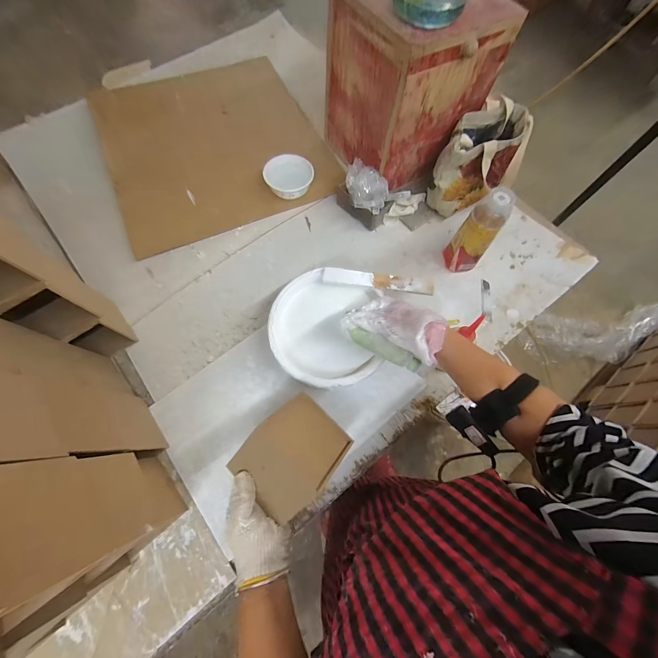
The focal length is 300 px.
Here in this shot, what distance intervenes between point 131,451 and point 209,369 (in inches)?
7.22

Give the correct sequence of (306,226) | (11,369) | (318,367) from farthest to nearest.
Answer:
(306,226)
(318,367)
(11,369)

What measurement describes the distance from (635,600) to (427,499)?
14.4 centimetres

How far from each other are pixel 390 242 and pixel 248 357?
41.1cm

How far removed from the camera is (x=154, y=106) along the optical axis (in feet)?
2.563

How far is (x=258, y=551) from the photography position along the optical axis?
1.178 ft

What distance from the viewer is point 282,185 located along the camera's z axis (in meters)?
0.689

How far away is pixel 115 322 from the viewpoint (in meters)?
0.563

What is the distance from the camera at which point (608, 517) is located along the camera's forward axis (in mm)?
190

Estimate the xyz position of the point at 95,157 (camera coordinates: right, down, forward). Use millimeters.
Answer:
(-624, -457, 792)

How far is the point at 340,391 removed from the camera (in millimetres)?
547

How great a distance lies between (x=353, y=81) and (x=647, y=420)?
1.203 metres

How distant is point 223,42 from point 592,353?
1.806 metres

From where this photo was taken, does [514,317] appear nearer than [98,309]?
No

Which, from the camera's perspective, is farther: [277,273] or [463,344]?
[277,273]

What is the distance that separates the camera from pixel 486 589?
0.188m

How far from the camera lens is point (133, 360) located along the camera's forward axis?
0.598 meters

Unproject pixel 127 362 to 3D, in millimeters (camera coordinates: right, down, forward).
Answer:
(-403, 68, 595)

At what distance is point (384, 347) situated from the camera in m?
0.431

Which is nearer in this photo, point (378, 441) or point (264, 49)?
point (378, 441)

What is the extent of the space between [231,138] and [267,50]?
1.370ft

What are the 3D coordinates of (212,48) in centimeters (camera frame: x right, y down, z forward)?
(-37.6, -90.5, 95.8)

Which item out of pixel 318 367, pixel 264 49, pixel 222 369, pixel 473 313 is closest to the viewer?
pixel 318 367
